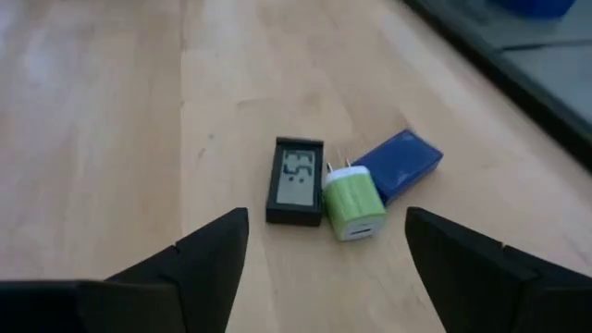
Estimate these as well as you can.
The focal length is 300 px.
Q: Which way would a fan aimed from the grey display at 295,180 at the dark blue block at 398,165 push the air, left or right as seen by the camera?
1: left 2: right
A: 2
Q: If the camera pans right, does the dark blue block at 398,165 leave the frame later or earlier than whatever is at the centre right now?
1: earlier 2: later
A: 2
